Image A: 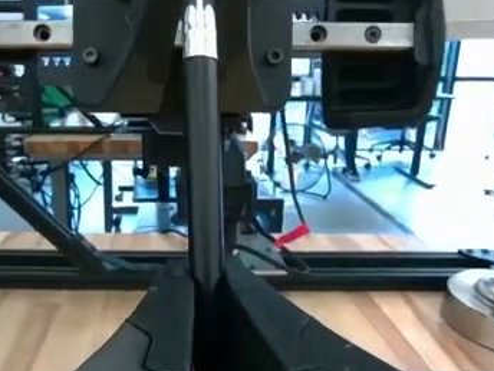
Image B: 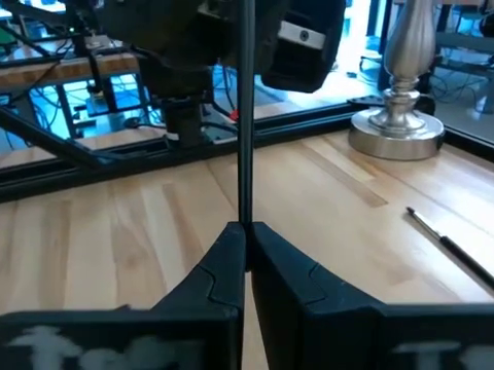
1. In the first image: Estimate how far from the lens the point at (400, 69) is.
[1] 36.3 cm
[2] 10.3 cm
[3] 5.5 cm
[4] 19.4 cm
4
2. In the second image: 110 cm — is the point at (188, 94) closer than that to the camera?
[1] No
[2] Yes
2
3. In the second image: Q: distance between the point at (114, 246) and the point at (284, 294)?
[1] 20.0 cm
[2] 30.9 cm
2
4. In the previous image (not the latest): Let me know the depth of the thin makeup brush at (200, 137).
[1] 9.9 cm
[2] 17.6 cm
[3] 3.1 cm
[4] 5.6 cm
1
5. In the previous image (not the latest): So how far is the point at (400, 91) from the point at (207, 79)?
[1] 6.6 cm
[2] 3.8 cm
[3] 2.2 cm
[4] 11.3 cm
4
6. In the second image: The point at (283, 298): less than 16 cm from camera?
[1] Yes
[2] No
1
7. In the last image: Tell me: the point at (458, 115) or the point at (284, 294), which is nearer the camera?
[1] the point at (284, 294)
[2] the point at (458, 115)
1
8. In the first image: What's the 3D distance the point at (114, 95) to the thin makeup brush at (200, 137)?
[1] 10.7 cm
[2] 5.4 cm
2
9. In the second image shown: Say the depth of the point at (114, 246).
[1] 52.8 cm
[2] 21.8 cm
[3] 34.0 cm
3
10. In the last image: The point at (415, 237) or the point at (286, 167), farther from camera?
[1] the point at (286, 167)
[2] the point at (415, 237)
1
